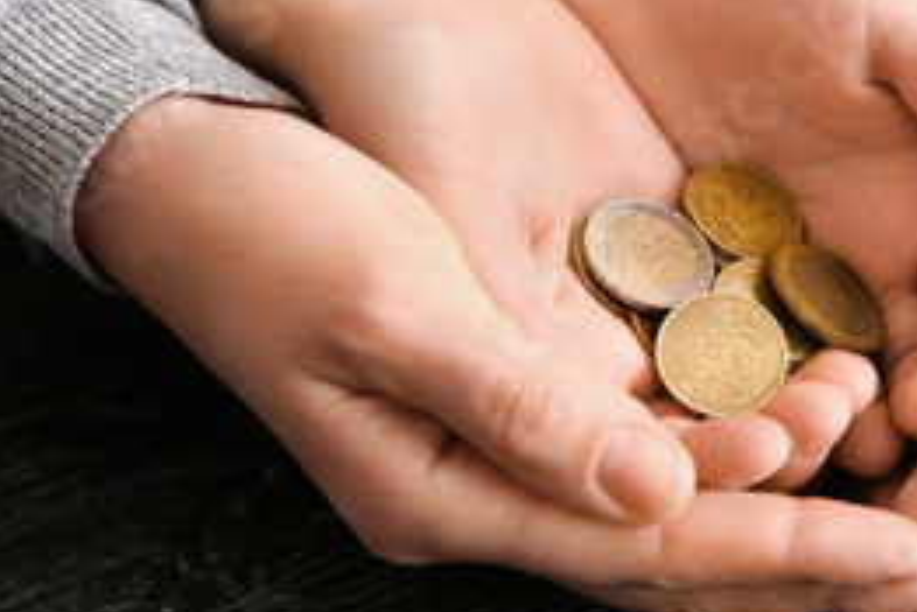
Would the gold coin at (722, 354) go between two walls 5 centimetres apart? Answer yes or no.
Yes.
